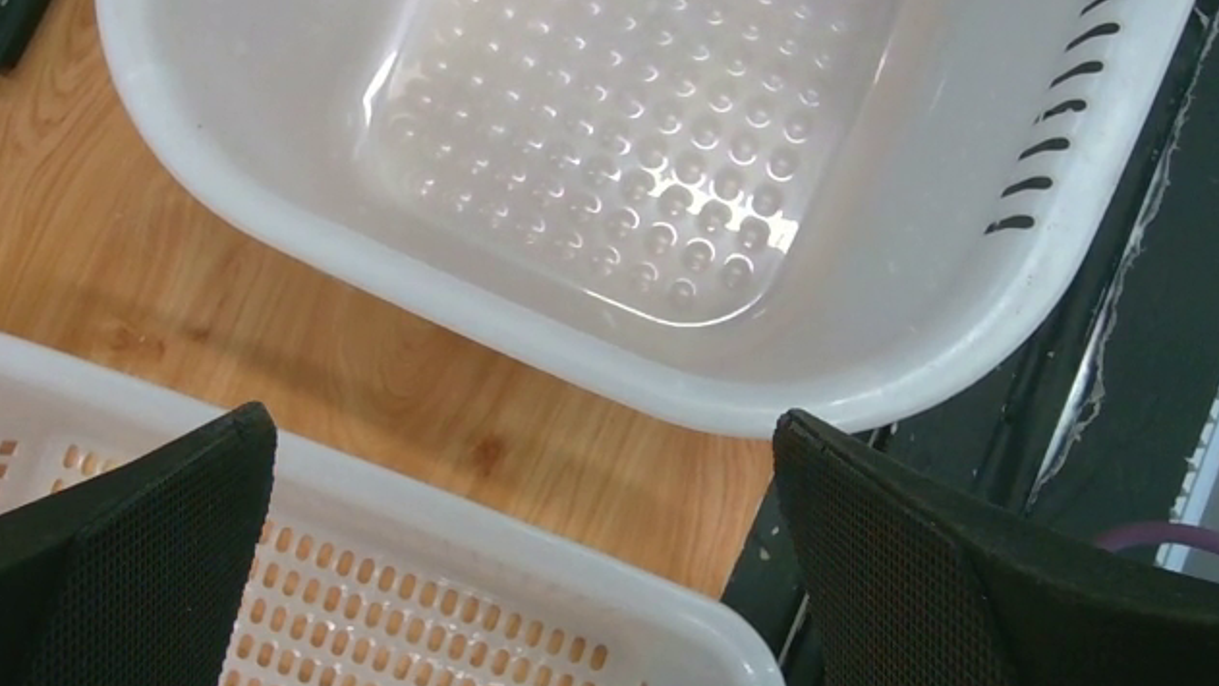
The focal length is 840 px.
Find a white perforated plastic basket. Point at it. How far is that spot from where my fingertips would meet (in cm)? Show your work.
Where the fingertips would meet: at (520, 421), depth ≈ 14.9 cm
White perforated plastic basket: at (677, 105), depth ≈ 37.6 cm
Ahead = object depth − fingertip depth = 37.6 − 14.9 = 22.7 cm
Right of the fingertips ≈ 6.9 cm
Down from the fingertips ≈ -11.4 cm
Straight-line distance = √(ahead² + right² + down²) = √(22.7² + 6.9² + (-11.4)²) = 26.3 cm
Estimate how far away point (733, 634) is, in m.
0.250
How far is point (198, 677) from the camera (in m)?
0.116
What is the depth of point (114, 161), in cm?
38.8
